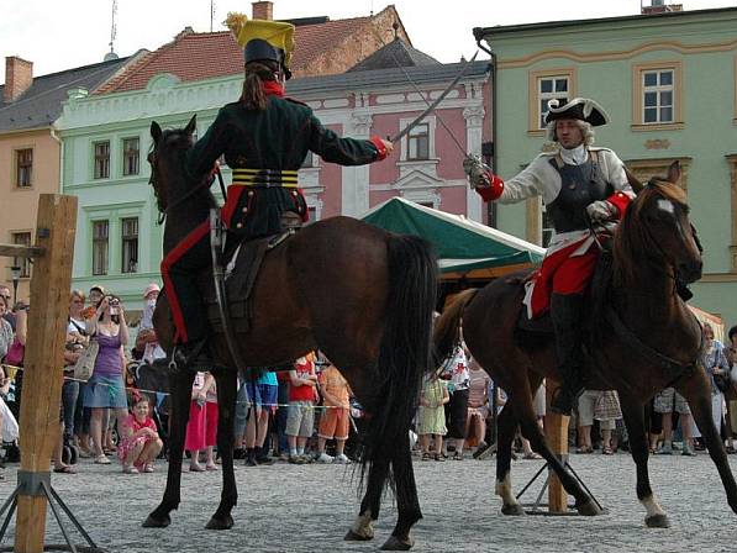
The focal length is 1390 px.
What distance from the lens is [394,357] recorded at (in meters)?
7.38

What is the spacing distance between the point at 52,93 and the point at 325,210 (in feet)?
52.5

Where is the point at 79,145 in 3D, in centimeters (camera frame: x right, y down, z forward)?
(-1112, -506, 5356)

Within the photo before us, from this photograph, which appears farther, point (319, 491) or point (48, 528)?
point (319, 491)

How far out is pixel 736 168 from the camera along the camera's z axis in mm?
42115

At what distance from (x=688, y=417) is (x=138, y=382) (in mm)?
8847

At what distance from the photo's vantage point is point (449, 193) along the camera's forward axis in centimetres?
4586

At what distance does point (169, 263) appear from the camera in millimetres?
8529

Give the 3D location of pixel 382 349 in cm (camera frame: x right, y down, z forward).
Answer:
(7, 39, 743)

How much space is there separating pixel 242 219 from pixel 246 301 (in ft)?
1.64

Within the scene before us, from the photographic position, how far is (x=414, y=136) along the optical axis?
1827 inches

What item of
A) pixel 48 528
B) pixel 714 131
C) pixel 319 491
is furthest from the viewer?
pixel 714 131

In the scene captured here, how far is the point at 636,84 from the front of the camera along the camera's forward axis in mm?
43388

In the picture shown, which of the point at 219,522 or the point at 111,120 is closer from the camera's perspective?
the point at 219,522

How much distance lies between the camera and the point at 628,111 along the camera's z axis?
4335 cm

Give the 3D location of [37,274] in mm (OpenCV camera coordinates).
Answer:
(-1572, -9, 6627)

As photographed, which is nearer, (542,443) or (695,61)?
(542,443)

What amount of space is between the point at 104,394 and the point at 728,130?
1201 inches

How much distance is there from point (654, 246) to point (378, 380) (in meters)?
2.03

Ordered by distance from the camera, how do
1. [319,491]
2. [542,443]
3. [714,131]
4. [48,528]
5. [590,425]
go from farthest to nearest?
[714,131]
[590,425]
[319,491]
[542,443]
[48,528]

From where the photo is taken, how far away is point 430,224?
18.3 metres

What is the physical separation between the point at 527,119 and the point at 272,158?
120 ft

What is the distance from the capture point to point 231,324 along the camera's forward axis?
8124 millimetres
